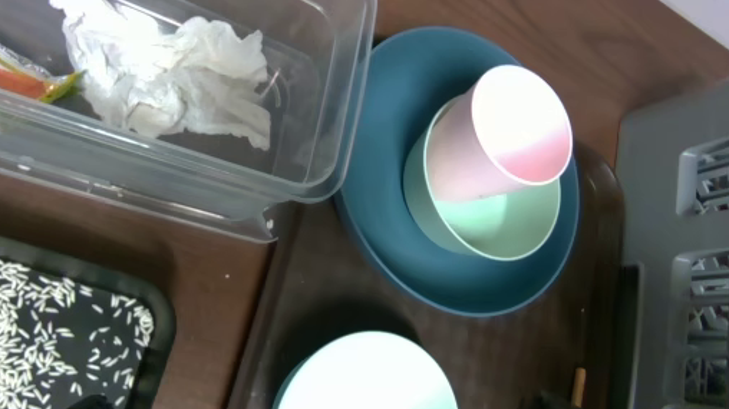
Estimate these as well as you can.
To pick up the pink cup at (x=501, y=142), how wide is it across?
A. 5.9 centimeters B. 9.2 centimeters C. 14.4 centimeters
B.
Which is nearer to us in this shot, the pink cup at (x=501, y=142) or the brown serving tray at (x=510, y=355)?
A. the brown serving tray B. the pink cup
B.
